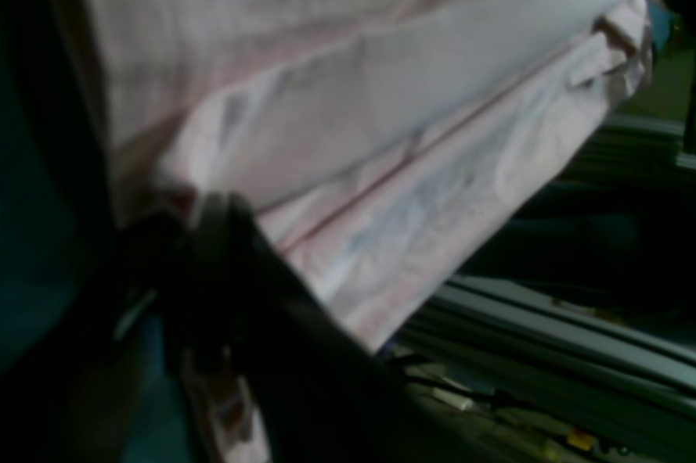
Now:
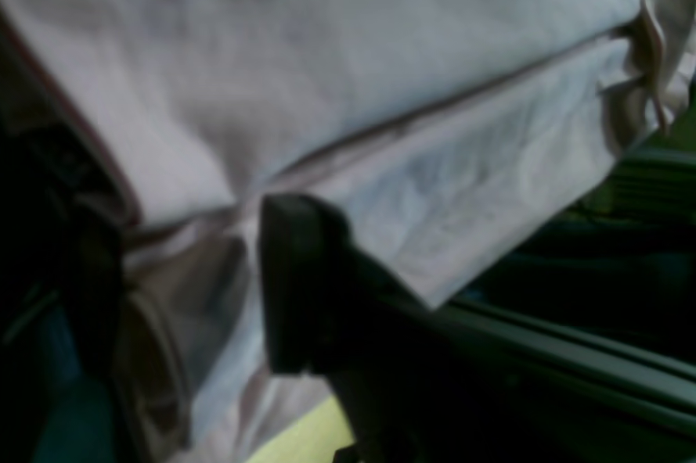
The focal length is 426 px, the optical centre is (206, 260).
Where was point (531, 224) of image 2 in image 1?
[505, 213]
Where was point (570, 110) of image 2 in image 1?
[542, 111]
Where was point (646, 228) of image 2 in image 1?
[594, 190]
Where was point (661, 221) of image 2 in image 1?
[608, 184]
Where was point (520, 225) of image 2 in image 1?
[495, 216]
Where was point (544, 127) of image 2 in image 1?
[520, 129]
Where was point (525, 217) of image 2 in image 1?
[500, 208]
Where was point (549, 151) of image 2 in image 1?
[522, 148]
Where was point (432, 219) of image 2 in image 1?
[427, 223]
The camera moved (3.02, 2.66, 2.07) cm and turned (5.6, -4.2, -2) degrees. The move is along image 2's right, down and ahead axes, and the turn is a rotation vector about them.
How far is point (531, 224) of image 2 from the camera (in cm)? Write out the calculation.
Same point in image 1: (505, 213)
Lens distortion: small
Corrected for the turn = (505, 213) rotated by (-5.6, 4.2, 2) degrees = (553, 265)
Parallax in y = 265 - 224 = 41 px
Pixels from centre = 265 - 260 = 5 px
Depth = (focal length * move down - pixels from centre * move ahead) / parallax = (426 * 2.66 - 5 * 2.07) / 41 = (1133.16 - 10.35) / 41 = 1122.81 / 41 = 27.4 cm
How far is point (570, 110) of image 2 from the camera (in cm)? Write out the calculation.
Same point in image 1: (542, 111)
Lens distortion: small
Corrected for the turn = (542, 111) rotated by (-5.6, 4.2, 2) degrees = (590, 161)
Parallax in y = 161 - 110 = 51 px
Pixels from centre = 161 - 260 = -99 px
Depth = (focal length * move down - pixels from centre * move ahead) / parallax = (426 * 2.66 - (-99) * 2.07) / 51 = (1133.16 - (-204.93)) / 51 = 1338.09 / 51 = 26.2 cm
